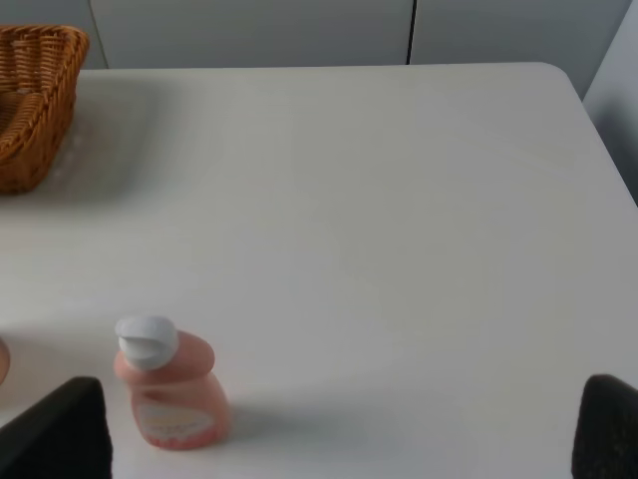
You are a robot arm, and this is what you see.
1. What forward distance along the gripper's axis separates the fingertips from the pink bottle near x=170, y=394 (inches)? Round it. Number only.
7
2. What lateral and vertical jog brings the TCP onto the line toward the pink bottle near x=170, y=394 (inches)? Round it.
3 left, then 5 down
